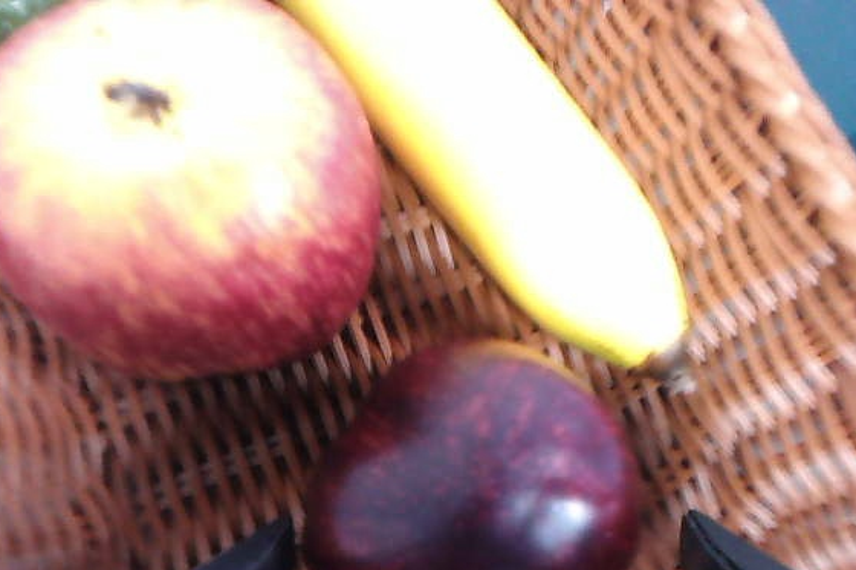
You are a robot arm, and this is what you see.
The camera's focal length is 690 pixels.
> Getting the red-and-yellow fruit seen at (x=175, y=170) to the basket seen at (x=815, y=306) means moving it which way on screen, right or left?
right
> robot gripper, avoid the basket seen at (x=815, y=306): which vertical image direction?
down
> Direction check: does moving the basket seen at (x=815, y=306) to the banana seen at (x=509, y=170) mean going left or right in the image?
left
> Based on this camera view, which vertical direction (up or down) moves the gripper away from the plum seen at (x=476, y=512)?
down
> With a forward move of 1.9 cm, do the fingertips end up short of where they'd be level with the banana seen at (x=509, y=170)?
yes
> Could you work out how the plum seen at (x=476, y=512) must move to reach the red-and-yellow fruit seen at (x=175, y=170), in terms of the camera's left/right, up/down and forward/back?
left 4.6 cm, then up 5.1 cm, then forward 0.5 cm
